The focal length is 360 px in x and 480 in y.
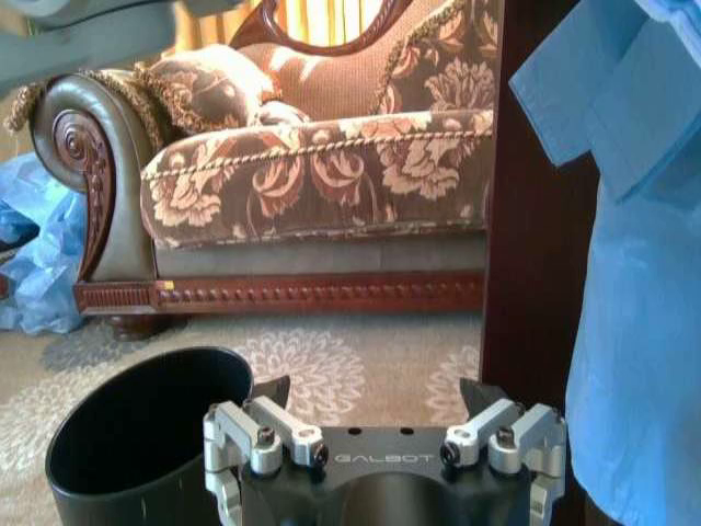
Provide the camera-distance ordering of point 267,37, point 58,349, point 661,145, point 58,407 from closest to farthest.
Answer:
point 661,145
point 58,407
point 58,349
point 267,37

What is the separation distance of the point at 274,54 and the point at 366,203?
44.94 inches

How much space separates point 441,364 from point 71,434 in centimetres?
77.4

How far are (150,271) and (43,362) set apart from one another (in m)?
0.385

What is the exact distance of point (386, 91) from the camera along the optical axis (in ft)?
4.690

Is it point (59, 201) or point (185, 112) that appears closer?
point (185, 112)

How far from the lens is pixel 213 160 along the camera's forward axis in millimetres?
915

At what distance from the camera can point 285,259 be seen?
3.336ft

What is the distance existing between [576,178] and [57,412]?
46.80 inches

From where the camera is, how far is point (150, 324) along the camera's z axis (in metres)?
1.133

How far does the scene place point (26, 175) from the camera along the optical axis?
4.371 ft

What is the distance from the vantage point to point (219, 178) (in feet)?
2.981

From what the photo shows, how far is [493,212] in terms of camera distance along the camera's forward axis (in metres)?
0.590

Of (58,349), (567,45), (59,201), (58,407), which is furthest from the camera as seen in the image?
(59,201)

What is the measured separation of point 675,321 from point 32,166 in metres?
1.840

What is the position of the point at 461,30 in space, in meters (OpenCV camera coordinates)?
(0.431, -0.713, 1.405)

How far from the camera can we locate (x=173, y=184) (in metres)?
0.920

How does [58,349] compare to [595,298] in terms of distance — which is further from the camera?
[58,349]

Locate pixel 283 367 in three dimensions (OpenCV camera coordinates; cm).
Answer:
(-19.1, 20.0, 97.1)

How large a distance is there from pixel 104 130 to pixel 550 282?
1117 mm

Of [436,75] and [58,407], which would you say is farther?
[436,75]

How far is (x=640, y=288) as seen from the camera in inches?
9.60

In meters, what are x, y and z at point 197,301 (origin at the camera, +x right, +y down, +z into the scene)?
(-0.464, 0.072, 1.062)
